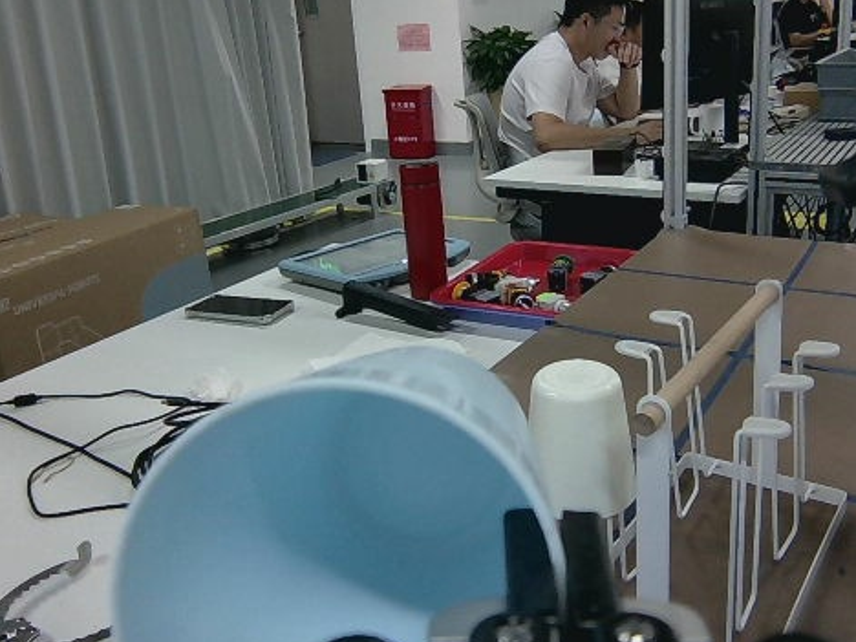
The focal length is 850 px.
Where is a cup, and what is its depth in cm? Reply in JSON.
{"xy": [331, 507], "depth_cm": 20.7}
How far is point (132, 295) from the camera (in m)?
2.962
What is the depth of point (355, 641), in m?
0.108
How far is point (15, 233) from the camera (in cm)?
302.3
